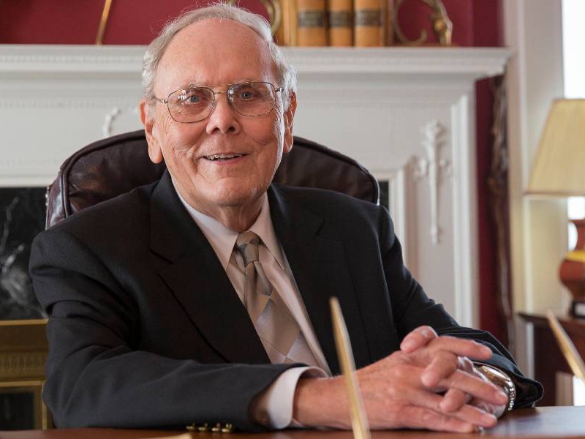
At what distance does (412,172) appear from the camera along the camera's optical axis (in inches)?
139

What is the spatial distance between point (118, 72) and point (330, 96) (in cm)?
81

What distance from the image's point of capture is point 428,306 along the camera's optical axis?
176 cm

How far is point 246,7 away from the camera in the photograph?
3.49m

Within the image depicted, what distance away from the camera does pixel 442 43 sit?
3.52 meters

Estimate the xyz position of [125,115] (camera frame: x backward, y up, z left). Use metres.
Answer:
(-3.32, 0.39, 0.63)

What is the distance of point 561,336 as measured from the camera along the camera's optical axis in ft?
2.76

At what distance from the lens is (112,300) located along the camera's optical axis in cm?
142

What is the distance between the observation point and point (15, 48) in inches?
122

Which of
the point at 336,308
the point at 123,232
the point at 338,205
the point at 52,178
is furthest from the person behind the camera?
the point at 52,178

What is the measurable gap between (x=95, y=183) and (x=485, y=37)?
91.6 inches

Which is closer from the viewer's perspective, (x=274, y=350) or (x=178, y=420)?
(x=178, y=420)

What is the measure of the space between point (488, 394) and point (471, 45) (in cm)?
271

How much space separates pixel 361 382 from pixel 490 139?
2.69 meters

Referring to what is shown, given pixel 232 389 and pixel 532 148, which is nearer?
pixel 232 389

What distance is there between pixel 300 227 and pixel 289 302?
19 centimetres

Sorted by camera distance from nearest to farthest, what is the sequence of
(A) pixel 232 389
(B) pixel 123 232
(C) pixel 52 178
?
(A) pixel 232 389 → (B) pixel 123 232 → (C) pixel 52 178

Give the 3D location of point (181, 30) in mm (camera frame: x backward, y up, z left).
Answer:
(-1662, 354, 208)

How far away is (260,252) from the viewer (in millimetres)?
1708

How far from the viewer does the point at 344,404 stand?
3.57 ft

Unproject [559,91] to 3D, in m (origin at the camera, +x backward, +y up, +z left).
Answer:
(-3.63, 0.53, -1.09)

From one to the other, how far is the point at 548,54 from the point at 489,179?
1.82 feet

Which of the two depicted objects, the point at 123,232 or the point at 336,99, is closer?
the point at 123,232
